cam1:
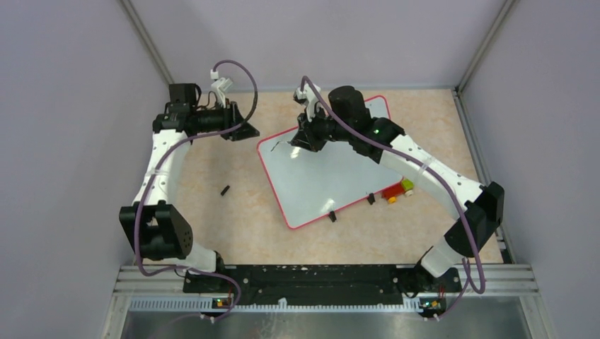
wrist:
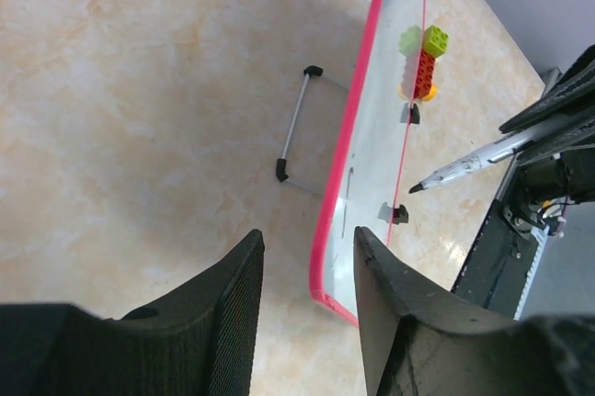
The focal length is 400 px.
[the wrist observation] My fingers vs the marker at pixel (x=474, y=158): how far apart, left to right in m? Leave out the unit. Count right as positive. 0.078
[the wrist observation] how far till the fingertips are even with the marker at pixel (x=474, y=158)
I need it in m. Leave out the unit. 0.049
